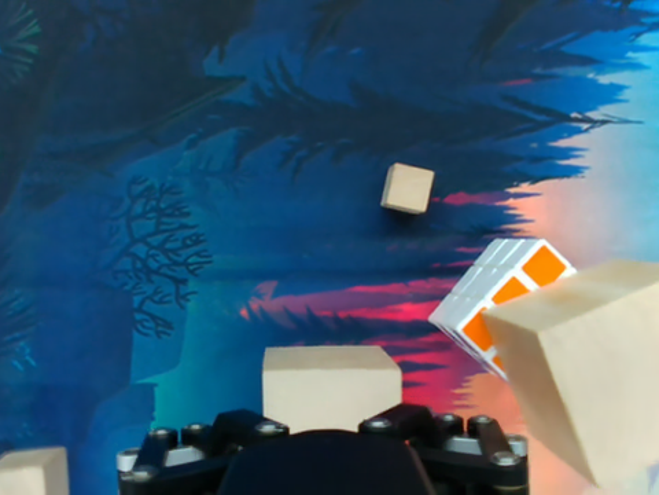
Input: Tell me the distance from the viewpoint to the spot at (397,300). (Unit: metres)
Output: I'd estimate 0.320 metres.
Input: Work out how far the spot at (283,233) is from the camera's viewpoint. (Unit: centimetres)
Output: Depth: 31.6 centimetres.
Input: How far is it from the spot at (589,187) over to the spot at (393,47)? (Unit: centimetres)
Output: Somewhere around 12.6 centimetres.
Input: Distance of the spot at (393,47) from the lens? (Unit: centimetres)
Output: Around 31.9 centimetres.
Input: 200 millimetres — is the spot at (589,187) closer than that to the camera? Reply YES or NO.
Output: NO.
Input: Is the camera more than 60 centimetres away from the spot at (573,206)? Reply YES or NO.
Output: NO.
